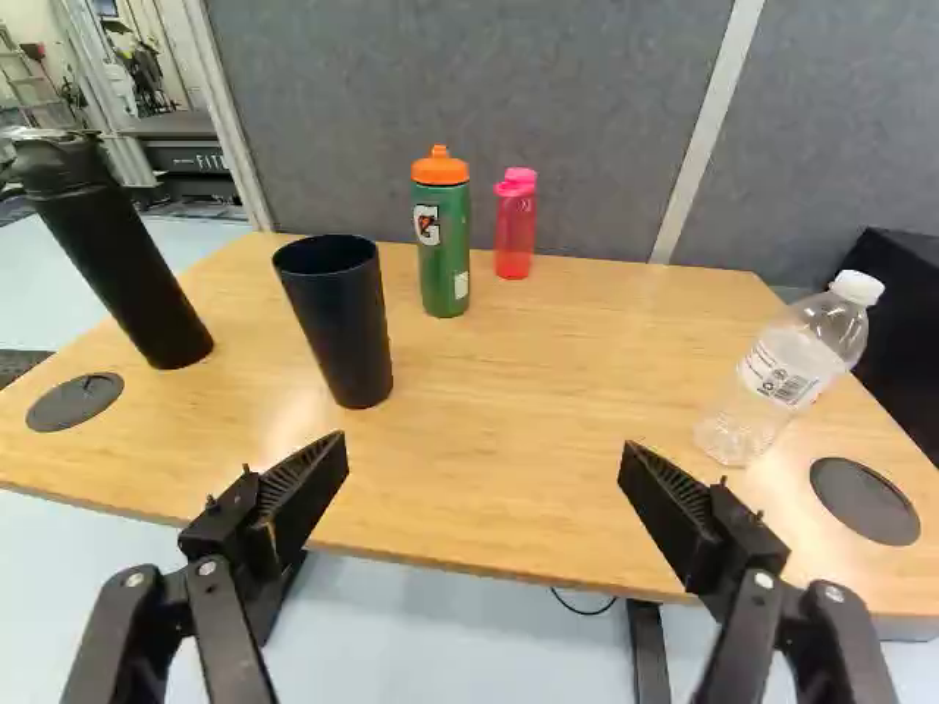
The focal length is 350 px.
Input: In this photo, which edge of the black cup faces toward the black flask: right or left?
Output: left
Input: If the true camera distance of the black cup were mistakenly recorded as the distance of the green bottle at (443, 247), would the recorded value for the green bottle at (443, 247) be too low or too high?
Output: too low
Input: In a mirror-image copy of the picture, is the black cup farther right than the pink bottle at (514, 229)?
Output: yes
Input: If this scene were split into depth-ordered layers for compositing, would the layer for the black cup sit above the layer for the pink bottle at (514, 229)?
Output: yes
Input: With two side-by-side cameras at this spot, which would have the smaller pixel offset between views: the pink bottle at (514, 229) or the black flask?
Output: the pink bottle
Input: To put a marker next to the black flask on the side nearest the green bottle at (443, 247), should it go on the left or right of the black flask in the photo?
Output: right
